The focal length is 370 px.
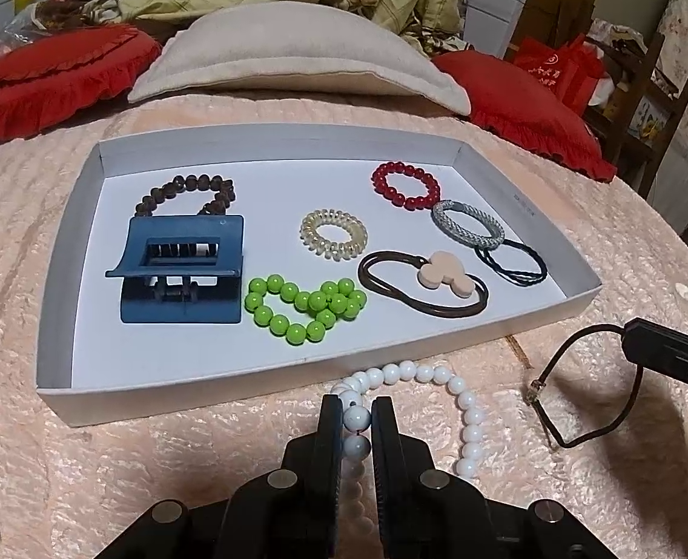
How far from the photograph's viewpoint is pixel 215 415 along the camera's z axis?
143 mm

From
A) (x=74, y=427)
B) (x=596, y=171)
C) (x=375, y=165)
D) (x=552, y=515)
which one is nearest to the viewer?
(x=552, y=515)

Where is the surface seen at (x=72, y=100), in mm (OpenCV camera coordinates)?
(-292, -204, 292)

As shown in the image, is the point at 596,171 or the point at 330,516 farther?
the point at 596,171

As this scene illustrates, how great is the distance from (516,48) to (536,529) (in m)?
1.580

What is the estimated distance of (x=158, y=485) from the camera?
4.57 inches

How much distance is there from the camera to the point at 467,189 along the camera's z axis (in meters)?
0.341

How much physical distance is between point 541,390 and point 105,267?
0.849ft

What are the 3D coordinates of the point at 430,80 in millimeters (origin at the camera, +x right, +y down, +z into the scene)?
(111, -265, 434)

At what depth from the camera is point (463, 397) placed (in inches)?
6.76

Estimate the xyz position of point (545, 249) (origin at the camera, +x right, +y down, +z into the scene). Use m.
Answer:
(0.166, -0.028, 0.277)

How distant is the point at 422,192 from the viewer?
30.7 cm

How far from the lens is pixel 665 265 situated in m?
0.376

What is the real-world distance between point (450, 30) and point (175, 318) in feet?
3.917

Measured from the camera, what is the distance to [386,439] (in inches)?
3.67

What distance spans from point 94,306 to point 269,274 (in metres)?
0.099

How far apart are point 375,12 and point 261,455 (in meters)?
1.101

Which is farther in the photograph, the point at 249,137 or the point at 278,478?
the point at 249,137

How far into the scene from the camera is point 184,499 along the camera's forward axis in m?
0.115

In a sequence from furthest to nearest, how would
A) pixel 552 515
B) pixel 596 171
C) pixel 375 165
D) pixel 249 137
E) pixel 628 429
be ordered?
pixel 596 171, pixel 375 165, pixel 249 137, pixel 628 429, pixel 552 515

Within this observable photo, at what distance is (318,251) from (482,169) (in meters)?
0.209

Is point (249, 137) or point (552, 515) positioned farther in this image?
point (249, 137)

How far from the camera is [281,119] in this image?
1.209 feet
